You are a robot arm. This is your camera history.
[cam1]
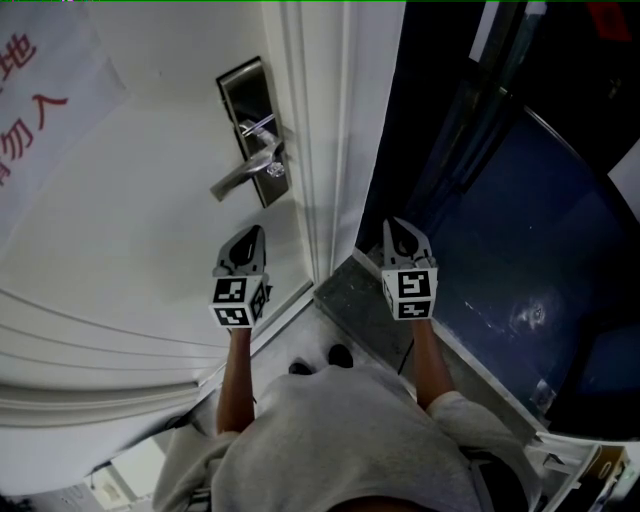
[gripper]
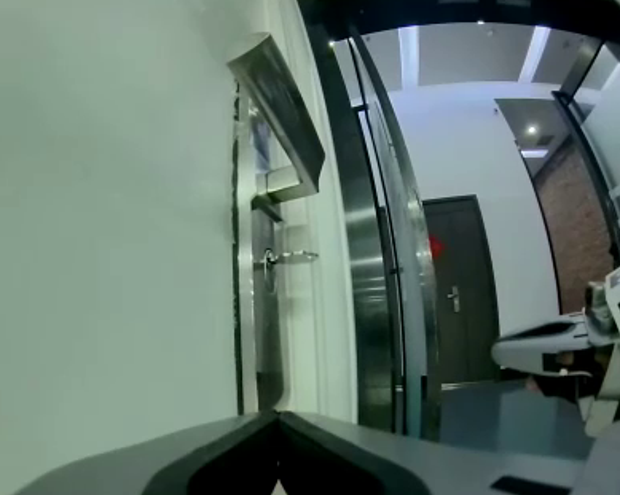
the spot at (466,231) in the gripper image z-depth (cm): 301.5
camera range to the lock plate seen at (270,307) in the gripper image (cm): 18.4
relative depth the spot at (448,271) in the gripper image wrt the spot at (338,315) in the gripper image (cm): 265.7
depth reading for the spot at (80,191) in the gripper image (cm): 7.0
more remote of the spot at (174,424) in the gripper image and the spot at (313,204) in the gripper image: spot at (313,204) in the gripper image
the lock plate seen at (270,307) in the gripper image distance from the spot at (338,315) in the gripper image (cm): 11.9
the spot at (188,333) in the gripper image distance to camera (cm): 11.1
